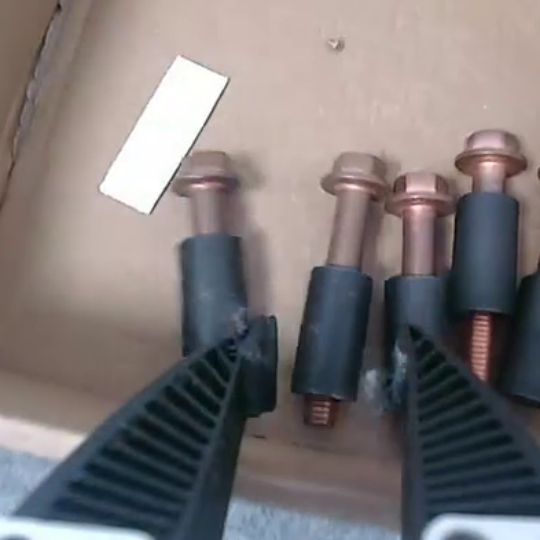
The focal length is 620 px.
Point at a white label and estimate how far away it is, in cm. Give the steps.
Pixel: (165, 133)
Opposite edges: (123, 204), (204, 67)
Span in pixels = √((204 - 123)² + (204 - 67)²) = 159 px
True span ≈ 5.0 cm
Depth = focal length × true span / span in pixels = 620 × 5.0 / 159 = 19.5 cm
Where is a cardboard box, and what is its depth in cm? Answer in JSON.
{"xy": [492, 30], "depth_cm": 20.7}
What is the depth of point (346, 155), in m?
0.180
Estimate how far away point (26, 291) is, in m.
0.175
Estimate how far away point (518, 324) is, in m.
0.170
